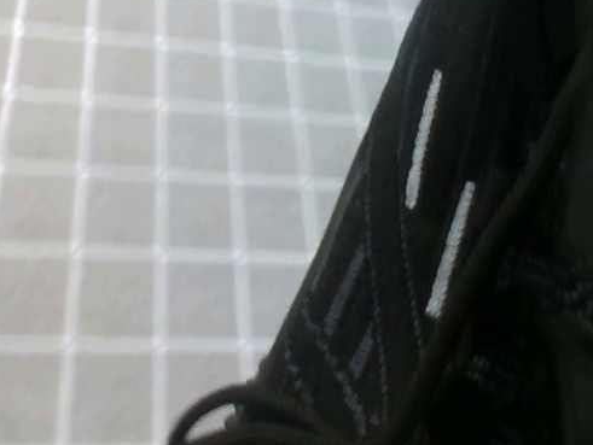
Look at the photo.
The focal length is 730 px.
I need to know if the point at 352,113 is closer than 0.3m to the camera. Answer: No
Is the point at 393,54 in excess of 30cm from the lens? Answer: Yes
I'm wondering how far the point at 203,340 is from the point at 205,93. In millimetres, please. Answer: Around 150mm
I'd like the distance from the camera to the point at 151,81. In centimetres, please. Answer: Around 42cm
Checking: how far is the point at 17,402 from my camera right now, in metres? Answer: Around 0.31m
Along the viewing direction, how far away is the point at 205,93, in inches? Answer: Around 16in
